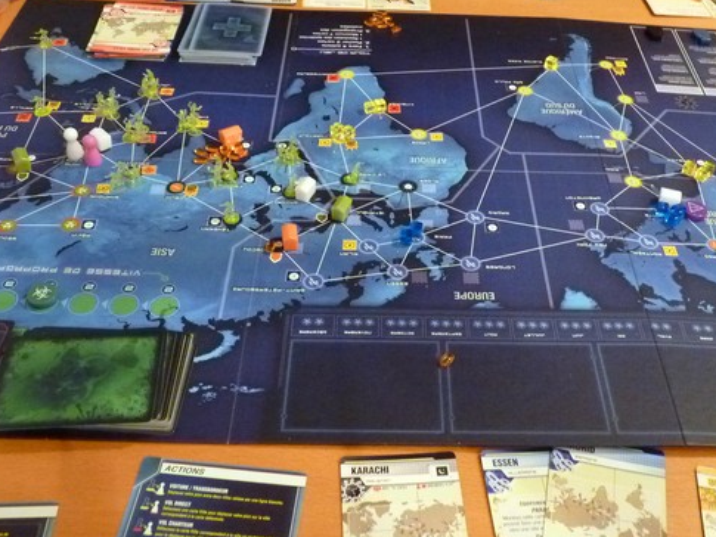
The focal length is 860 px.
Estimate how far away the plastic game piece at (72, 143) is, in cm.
64.0
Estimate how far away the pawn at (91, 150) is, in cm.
63.6
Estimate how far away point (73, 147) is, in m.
0.63
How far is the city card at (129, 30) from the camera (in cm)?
78.8
